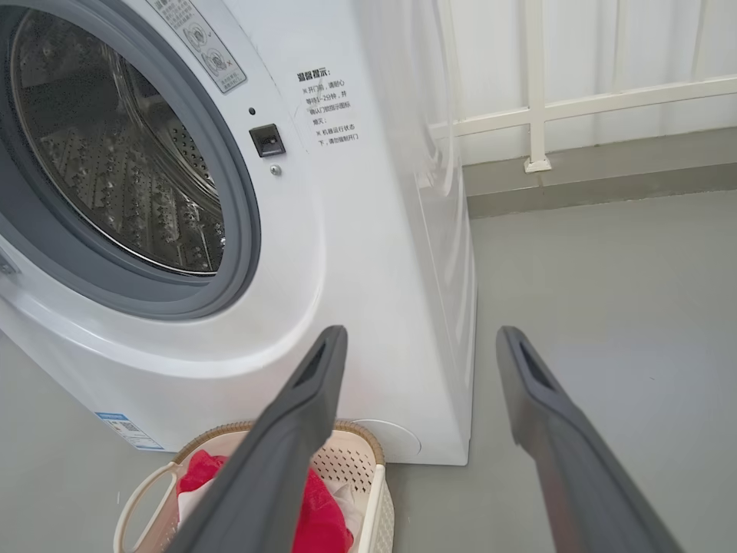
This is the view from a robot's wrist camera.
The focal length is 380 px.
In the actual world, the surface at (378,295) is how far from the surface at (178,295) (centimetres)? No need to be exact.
25 cm
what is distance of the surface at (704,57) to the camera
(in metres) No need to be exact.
0.79 m
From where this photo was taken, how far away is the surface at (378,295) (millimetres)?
336 mm
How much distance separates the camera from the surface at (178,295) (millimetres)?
452 mm
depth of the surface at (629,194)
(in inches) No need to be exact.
34 in
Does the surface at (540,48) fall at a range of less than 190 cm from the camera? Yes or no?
yes
